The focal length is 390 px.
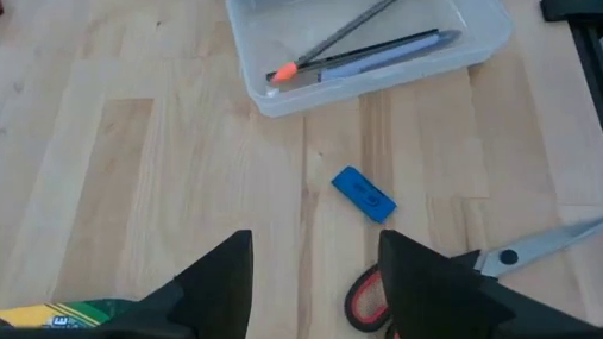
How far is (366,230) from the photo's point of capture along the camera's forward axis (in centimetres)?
28.5

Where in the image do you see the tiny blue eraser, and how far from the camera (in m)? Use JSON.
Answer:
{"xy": [362, 194], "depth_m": 0.291}

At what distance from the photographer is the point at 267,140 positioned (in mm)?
323

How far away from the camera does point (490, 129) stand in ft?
1.028

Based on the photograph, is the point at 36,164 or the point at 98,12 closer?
the point at 36,164

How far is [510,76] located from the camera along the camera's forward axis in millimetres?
333

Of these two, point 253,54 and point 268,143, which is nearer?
point 268,143

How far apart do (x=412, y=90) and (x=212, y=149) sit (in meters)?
0.176

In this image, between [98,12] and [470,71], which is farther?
[98,12]

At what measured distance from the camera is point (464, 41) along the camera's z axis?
348 mm

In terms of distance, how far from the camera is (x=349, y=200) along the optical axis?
0.296 m

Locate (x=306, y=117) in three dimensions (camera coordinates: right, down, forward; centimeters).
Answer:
(0.3, -4.4, 33.0)

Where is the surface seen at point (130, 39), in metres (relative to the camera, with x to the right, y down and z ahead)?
(-0.173, -0.131, 0.383)

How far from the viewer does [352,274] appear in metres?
0.273

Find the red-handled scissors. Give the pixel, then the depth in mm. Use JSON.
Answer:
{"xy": [376, 309], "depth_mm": 261}

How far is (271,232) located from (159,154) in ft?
0.399

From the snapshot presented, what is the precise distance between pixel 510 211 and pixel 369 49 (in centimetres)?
17.7

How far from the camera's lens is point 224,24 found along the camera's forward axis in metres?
0.383

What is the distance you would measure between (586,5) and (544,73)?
8.0 cm
